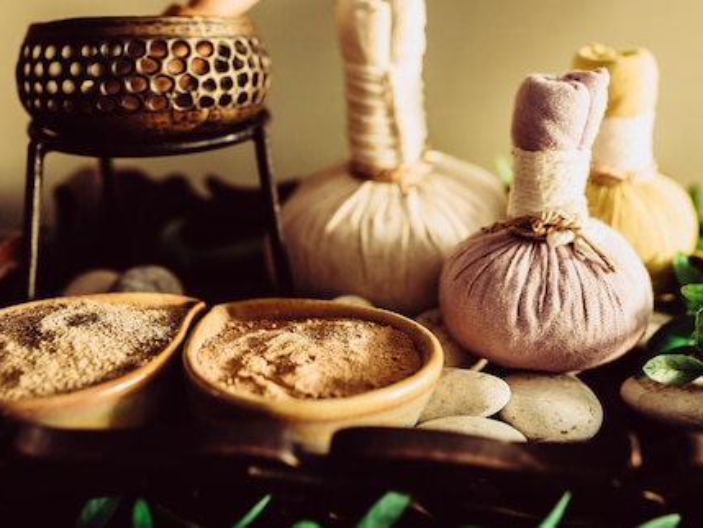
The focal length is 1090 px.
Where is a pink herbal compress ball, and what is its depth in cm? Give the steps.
Position in the image: (548, 248)
Opposite edges: (541, 369), (561, 77)
Apparent span = sqrt((561 - 541)**2 + (369 - 77)**2) = 293 px
Physical span ~ 15.9 cm
Depth = focal length * physical span / apparent span = 1090 * 15.9 / 293 = 59.2 cm
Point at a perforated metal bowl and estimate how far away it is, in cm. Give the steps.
Position in the image: (141, 76)
Opposite edges: (17, 79), (269, 72)
Apparent span = sqrt((269 - 17)**2 + (79 - 72)**2) = 252 px
Physical span ~ 14.1 cm
Depth = focal length * physical span / apparent span = 1090 * 14.1 / 252 = 61.0 cm
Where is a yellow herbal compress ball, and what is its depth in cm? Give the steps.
Position in the image: (634, 163)
Opposite edges: (610, 48), (662, 282)
Apparent span = sqrt((662 - 610)**2 + (282 - 48)**2) = 240 px
Physical span ~ 14.9 cm
Depth = focal length * physical span / apparent span = 1090 * 14.9 / 240 = 67.7 cm
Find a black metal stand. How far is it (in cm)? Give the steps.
Position in the image: (158, 148)
Opposite edges: (27, 181), (276, 184)
Apparent span = sqrt((276 - 27)**2 + (184 - 181)**2) = 249 px
Physical span ~ 14.7 cm
Depth = focal length * physical span / apparent span = 1090 * 14.7 / 249 = 64.3 cm
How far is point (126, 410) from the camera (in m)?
0.528
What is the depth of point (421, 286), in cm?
67.7
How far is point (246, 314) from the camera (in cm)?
60.7
